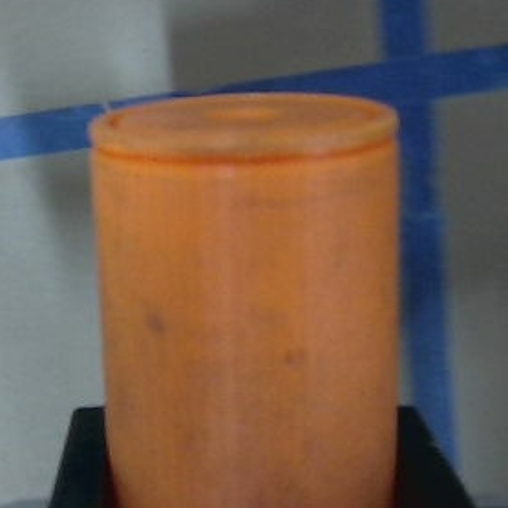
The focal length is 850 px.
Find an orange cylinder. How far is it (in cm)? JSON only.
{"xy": [247, 207], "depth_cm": 11.9}
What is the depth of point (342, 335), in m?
0.12
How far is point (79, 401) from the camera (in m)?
0.21
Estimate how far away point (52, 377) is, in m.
0.21
